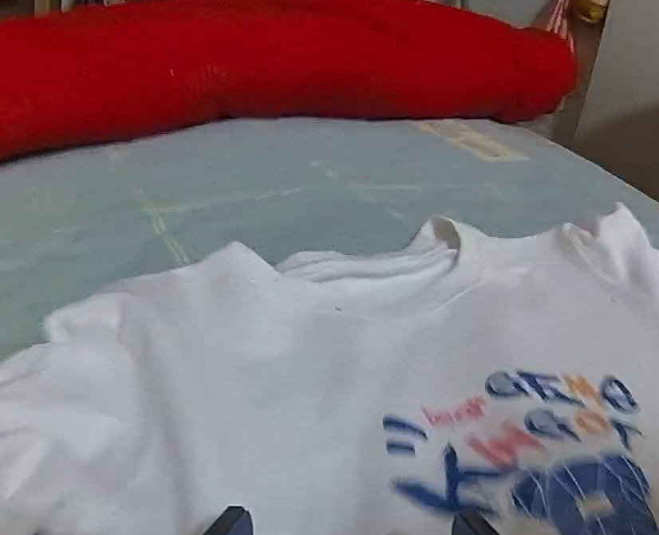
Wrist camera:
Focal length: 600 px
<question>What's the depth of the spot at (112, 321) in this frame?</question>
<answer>It's roughly 0.255 m from the lens.</answer>
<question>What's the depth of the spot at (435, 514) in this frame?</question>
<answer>It's roughly 0.183 m from the lens.</answer>
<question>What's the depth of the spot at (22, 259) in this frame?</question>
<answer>It's roughly 0.326 m from the lens.</answer>
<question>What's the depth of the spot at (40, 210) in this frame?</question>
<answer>It's roughly 0.386 m from the lens.</answer>
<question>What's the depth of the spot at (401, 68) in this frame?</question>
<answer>It's roughly 0.673 m from the lens.</answer>
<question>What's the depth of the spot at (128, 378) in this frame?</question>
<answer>It's roughly 0.223 m from the lens.</answer>
